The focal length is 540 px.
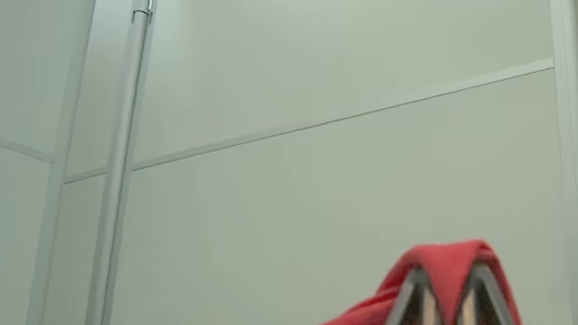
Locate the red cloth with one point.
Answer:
[449, 266]

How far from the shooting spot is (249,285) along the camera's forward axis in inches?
38.18

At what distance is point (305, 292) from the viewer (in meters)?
0.889

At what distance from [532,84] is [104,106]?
2.857 feet

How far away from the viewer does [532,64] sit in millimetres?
792

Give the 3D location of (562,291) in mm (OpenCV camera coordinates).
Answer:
(352, 166, 637)

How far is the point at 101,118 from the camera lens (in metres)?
1.247

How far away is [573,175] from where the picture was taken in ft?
2.259

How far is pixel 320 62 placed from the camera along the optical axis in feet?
3.341

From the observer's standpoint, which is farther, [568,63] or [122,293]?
[122,293]

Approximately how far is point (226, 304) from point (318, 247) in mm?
207

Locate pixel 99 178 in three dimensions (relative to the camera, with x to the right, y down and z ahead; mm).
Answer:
(-364, 37, 1195)

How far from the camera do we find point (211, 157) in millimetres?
1110

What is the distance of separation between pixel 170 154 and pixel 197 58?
198 millimetres

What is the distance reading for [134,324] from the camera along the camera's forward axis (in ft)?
3.517

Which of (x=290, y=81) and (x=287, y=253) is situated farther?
(x=290, y=81)

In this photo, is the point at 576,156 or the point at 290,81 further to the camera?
the point at 290,81

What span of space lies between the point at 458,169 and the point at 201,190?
51.1 cm
